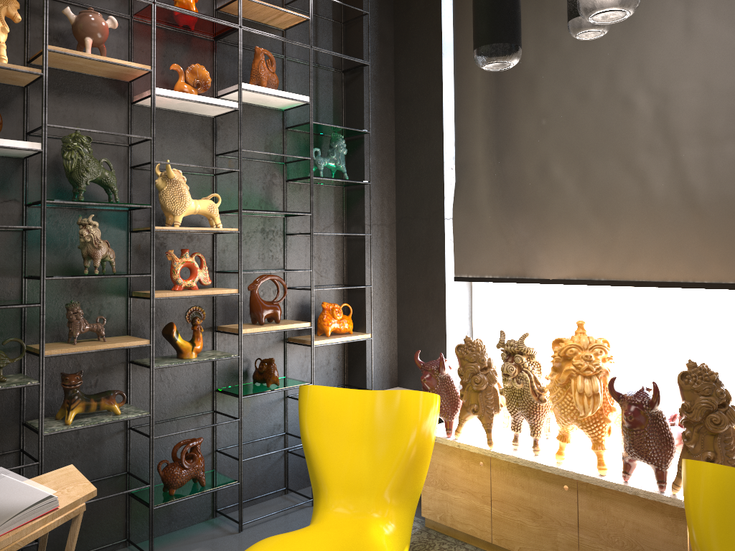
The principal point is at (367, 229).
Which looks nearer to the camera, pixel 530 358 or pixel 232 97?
pixel 530 358

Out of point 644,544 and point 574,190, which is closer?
point 644,544

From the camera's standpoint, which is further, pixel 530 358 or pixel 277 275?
pixel 277 275

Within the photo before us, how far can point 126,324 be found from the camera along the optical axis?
3273mm

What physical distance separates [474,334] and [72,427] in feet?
8.21

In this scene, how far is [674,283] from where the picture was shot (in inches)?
121

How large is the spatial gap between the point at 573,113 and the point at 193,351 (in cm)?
241

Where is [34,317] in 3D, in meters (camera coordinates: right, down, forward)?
(-1.56, 0.41, 2.97)

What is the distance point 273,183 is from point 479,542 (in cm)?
231

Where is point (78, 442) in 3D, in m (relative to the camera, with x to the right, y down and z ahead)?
(-1.41, 1.04, 3.09)

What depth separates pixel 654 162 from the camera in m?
3.16

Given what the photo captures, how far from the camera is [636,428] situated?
8.23 feet

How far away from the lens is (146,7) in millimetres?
3238

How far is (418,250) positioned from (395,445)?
1.79 metres

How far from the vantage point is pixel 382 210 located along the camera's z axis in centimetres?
434

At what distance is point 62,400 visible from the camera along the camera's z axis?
3.04 meters

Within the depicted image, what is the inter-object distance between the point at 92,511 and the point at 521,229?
106 inches

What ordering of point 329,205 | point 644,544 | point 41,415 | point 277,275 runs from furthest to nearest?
point 329,205 → point 277,275 → point 41,415 → point 644,544

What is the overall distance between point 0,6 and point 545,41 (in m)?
2.74

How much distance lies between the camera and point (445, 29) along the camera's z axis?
4.19 meters

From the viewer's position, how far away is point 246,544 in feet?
10.7

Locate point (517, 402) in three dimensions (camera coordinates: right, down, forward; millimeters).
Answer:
(708, 821, 3005)

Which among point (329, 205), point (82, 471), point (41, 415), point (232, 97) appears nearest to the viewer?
point (41, 415)
